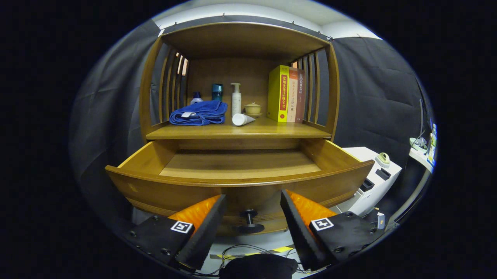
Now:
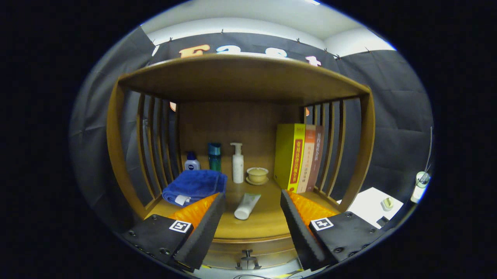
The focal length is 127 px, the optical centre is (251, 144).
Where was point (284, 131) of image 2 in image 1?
[273, 73]
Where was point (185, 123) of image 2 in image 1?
[194, 73]
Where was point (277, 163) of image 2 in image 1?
[269, 101]
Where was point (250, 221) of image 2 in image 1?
[246, 127]
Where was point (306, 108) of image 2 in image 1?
[293, 63]
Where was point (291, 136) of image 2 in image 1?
[278, 74]
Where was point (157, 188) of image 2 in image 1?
[166, 116]
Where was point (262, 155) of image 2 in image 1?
[257, 95]
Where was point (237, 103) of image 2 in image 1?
[237, 58]
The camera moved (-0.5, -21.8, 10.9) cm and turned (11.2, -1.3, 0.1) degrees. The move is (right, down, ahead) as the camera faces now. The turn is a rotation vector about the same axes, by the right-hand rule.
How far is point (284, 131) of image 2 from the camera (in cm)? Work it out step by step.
In image 1: (273, 73)
Lens distortion: too large to triangulate
Estimated depth: about 46.6 cm
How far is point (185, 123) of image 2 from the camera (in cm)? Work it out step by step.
In image 1: (194, 73)
Lens distortion: too large to triangulate
Estimated depth: about 49.5 cm
